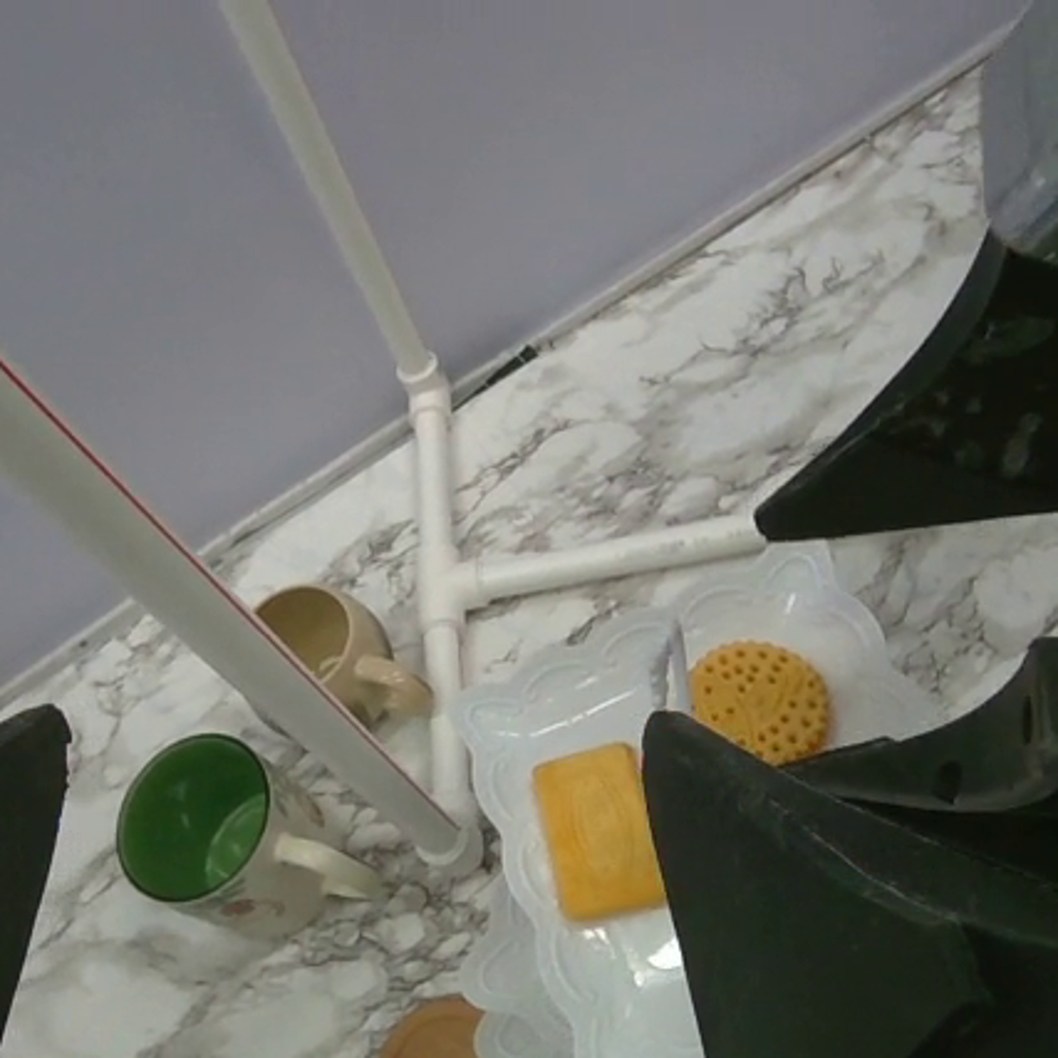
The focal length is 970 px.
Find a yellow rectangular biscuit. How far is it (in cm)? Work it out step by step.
Pixel: (590, 791)
Edges: (581, 753), (615, 913)
Size in pixels = sqrt((615 - 581)^2 + (913 - 753)^2) = 164 px
Real size: about 5.5 cm
Distance = focal length * real size / size in pixels = 970 * 5.5 / 164 = 32.5 cm
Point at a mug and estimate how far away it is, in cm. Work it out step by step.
Pixel: (221, 843)
Edges: (143, 771), (309, 920)
Size in pixels = sqrt((309 - 143)^2 + (920 - 771)^2) = 223 px
Real size: about 14.0 cm
Distance = focal length * real size / size in pixels = 970 * 14.0 / 223 = 60.9 cm
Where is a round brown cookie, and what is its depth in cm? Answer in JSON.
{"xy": [761, 695], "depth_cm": 32.5}
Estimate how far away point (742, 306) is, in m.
0.742
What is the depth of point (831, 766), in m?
0.216
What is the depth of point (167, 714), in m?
0.746
